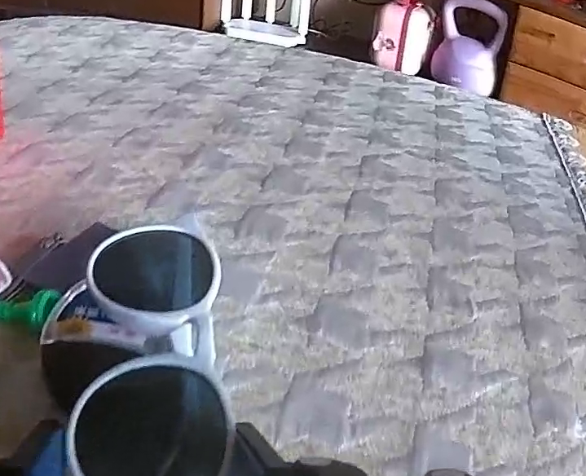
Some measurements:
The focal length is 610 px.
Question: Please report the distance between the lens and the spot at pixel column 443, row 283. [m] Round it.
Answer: Close to 0.25 m.

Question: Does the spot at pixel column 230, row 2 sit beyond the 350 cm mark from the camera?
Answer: No.

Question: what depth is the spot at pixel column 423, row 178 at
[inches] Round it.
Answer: About 13 in.

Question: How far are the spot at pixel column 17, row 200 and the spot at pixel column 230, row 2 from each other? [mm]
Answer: I'd say 1589 mm.

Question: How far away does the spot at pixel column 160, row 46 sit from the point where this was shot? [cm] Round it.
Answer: Roughly 46 cm from the viewpoint.

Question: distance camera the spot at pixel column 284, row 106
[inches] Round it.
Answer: I'd say 15 in.

